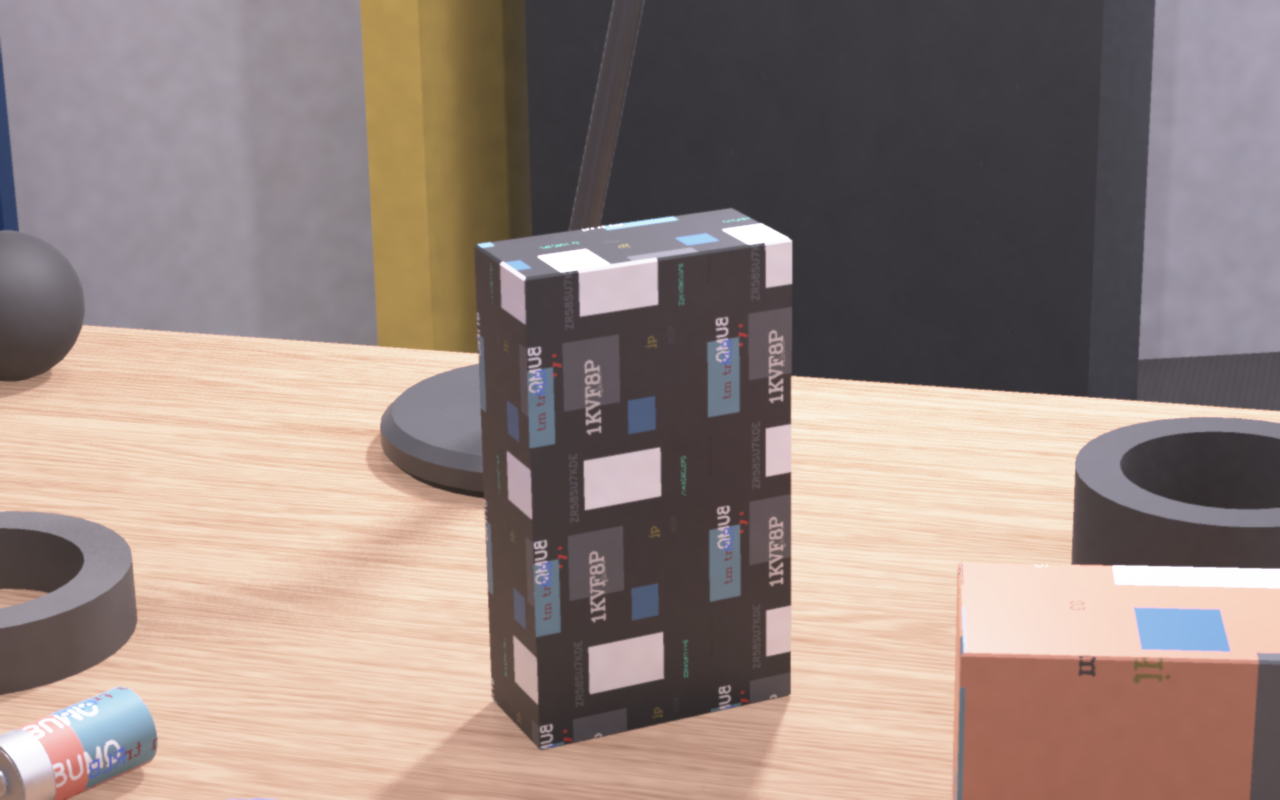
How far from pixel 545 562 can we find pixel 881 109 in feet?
5.547

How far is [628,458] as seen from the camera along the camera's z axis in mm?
840

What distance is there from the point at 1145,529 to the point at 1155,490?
7.5 cm

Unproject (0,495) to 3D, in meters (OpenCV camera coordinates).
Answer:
(-0.254, 0.038, 1.077)

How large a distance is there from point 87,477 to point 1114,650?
49.9 cm

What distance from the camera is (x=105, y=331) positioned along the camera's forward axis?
1274 millimetres

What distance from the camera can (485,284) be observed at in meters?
0.837

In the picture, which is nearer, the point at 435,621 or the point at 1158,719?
the point at 1158,719

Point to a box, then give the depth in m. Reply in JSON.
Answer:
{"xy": [636, 472], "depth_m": 0.842}

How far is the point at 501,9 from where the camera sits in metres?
2.724

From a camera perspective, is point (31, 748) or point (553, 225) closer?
point (31, 748)

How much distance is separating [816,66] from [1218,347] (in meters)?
1.336

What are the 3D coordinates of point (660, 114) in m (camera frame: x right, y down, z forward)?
(0.019, -0.267, 2.538)

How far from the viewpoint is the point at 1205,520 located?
35.60 inches

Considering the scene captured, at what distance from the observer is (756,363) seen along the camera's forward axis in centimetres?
84.9

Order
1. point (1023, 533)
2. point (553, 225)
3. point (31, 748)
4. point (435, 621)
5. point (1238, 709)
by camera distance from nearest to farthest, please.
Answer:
1. point (1238, 709)
2. point (31, 748)
3. point (435, 621)
4. point (1023, 533)
5. point (553, 225)

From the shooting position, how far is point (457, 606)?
3.171ft

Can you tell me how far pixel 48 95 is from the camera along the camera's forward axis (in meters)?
3.345
